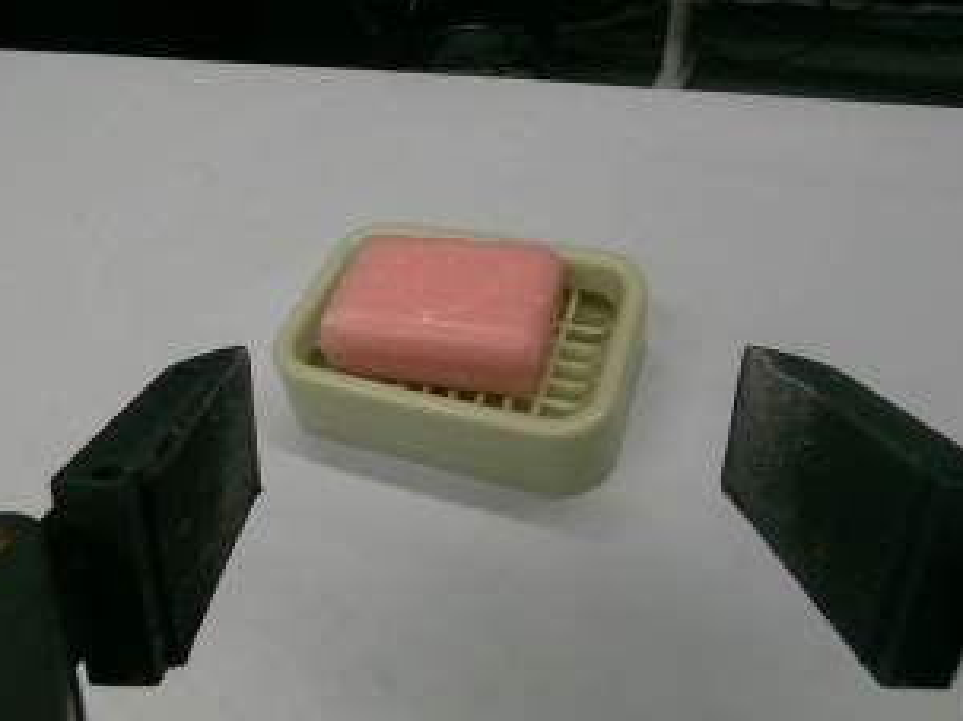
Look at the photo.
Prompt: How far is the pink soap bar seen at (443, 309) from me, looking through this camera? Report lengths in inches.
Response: 9 inches.

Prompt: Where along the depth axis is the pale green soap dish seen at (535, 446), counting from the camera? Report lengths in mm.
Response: 210 millimeters.

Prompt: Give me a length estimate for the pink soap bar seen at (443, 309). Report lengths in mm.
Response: 77 millimeters.

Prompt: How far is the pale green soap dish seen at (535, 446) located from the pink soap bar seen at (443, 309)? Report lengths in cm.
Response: 5 centimeters.

